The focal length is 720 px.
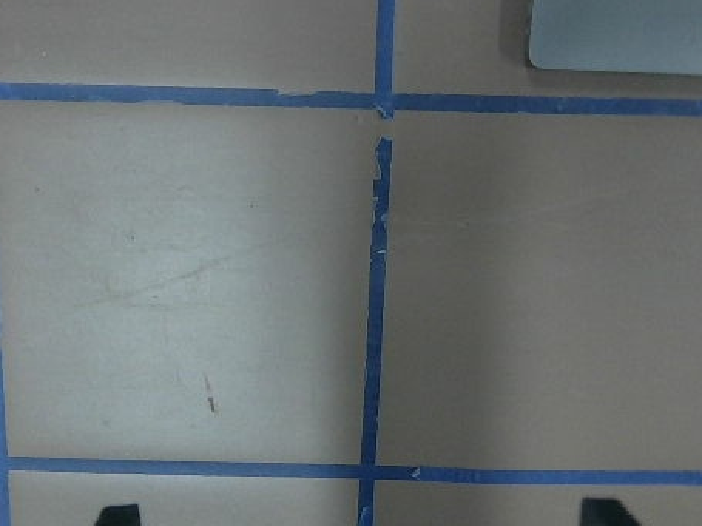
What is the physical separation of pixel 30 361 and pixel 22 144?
0.454ft

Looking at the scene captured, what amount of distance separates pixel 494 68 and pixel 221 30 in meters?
0.162

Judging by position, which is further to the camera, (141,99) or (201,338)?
(201,338)

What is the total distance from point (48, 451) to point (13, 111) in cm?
22.0

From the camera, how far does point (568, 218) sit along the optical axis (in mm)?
451

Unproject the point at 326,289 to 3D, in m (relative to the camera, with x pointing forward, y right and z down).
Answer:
(0.450, -0.016, 0.016)

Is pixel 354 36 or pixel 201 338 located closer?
pixel 354 36

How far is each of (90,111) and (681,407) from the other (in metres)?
0.418

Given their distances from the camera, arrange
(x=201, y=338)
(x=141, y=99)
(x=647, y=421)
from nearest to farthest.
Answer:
(x=141, y=99)
(x=201, y=338)
(x=647, y=421)

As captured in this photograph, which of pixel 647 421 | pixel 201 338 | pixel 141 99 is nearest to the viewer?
pixel 141 99

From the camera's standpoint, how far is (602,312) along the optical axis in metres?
0.464

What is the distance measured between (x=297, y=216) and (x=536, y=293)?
15.8cm

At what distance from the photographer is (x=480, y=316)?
18.11 inches

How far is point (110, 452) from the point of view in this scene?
1.518 ft

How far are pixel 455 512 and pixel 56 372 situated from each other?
0.280 m

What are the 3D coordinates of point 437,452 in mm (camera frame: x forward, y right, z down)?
(477, 57, 125)

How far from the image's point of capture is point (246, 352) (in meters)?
0.455

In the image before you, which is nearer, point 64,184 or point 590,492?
point 64,184

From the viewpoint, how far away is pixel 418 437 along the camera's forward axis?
474 mm

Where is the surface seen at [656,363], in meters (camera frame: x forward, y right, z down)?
(0.473, 0.195, 0.064)

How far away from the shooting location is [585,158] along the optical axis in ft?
1.456

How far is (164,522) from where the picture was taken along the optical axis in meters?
0.475

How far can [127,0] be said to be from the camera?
1.337ft
